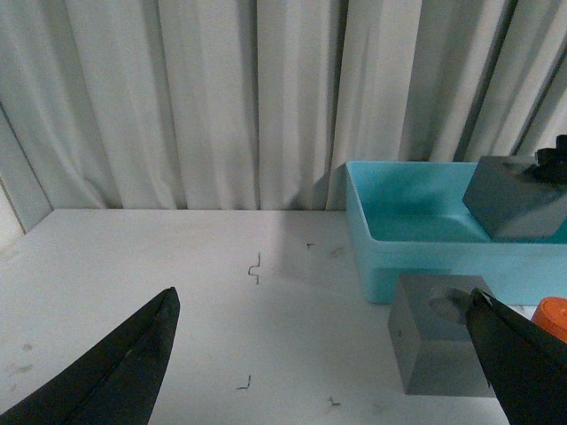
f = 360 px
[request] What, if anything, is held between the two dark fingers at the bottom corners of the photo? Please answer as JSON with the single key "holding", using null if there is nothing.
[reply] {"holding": null}
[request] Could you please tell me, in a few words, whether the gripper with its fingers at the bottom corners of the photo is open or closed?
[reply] Wide open
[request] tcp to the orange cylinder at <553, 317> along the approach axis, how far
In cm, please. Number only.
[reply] 15.9
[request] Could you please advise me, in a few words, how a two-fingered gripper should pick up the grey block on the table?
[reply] Grip squarely on two opposite sides
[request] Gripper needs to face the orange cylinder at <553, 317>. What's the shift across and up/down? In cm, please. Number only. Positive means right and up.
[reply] (+24.3, -17.5)
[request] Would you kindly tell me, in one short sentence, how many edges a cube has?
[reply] A cube has twelve edges.
